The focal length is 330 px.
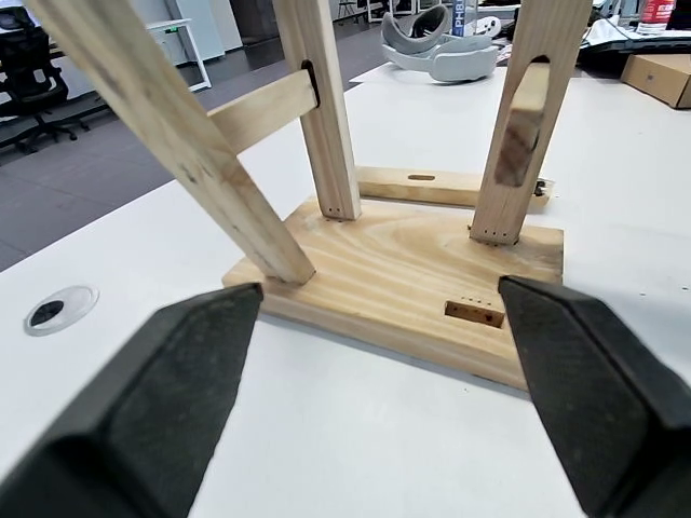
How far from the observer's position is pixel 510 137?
6.97 inches

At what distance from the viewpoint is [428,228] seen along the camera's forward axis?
26.6 cm

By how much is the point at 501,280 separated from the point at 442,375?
120mm

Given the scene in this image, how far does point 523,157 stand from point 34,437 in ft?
1.10

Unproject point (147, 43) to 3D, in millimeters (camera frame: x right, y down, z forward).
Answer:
(-78, -87, 121)

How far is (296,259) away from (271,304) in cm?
4.4

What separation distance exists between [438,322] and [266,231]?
0.370 ft

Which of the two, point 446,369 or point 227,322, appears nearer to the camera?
point 227,322

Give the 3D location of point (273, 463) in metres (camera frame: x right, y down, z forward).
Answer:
(-0.044, 0.101, 0.175)

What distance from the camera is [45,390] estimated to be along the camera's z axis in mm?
222

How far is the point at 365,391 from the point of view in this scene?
0.648ft

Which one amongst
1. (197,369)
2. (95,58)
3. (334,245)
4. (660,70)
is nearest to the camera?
(197,369)

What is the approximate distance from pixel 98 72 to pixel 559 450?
0.19 m

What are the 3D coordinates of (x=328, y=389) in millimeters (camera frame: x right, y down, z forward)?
(-17, 70, 201)

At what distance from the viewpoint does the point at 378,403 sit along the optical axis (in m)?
0.19

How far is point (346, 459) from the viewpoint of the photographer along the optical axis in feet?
0.56

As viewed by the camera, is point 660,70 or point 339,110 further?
point 660,70

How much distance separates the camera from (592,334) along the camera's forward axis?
0.06 meters

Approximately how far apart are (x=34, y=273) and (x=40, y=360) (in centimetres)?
13.0

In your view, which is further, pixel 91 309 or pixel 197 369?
pixel 91 309

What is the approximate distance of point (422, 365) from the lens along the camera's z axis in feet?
0.68

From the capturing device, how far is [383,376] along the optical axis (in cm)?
20.4

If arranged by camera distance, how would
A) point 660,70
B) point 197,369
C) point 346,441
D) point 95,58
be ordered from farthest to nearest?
1. point 660,70
2. point 346,441
3. point 95,58
4. point 197,369
